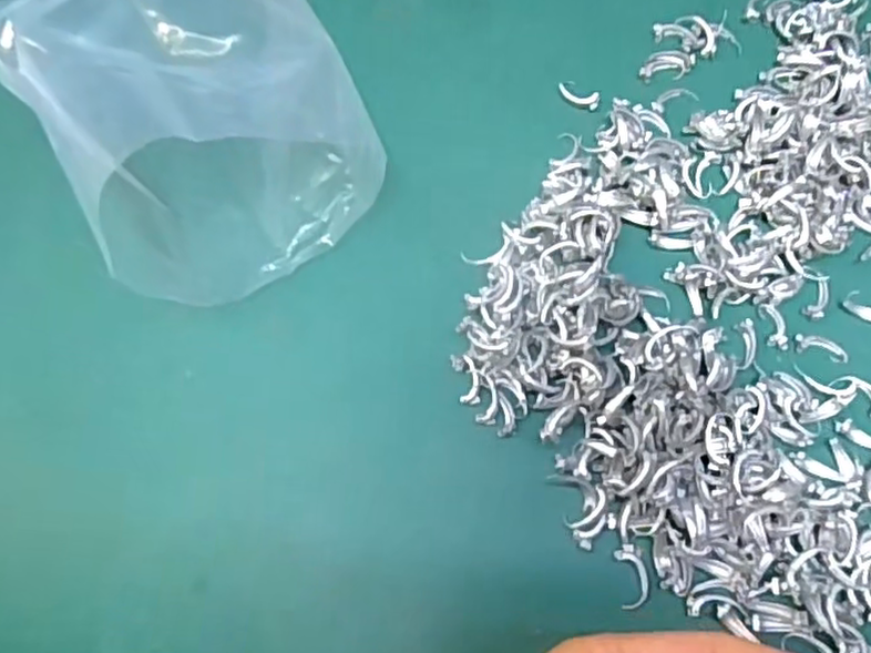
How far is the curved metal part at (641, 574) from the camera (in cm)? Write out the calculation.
Endpoints: (628, 543), (637, 608)
True size: about 2.4 cm
Apparent size = sqrt((637 - 628)^2 + (608 - 543)^2) = 66 px
Focal length: about 750 px
Distance from the camera = focal length * true size / apparent size = 750 * 2.4 / 66 = 27.3 cm
